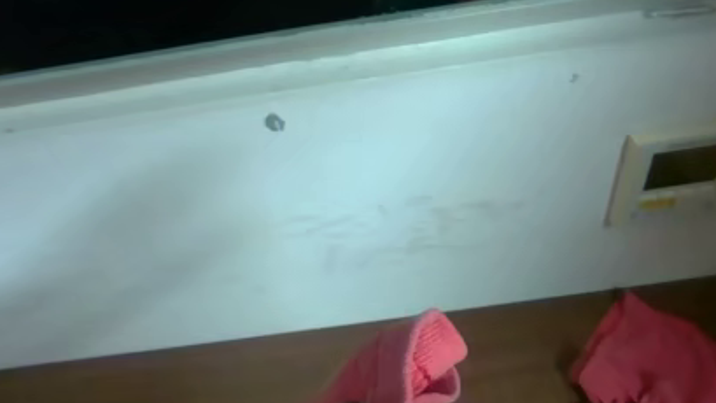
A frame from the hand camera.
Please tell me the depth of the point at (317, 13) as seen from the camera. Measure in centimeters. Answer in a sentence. The point at (317, 13) appears at a camera distance of 48.9 centimeters.
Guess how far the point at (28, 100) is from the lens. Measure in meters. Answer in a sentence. Looking through the camera, the point at (28, 100) is about 0.502 meters away.
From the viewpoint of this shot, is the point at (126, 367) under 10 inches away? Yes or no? no
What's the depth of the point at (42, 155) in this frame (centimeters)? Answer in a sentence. From where the picture was taken, the point at (42, 155) is about 53.5 centimeters away.
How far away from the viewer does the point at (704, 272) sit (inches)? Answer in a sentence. In camera coordinates, the point at (704, 272) has a depth of 28.6 inches.
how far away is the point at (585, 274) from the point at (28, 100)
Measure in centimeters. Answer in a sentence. The real-world distance between the point at (28, 100) and the point at (585, 274) is approximately 64.0 centimeters.
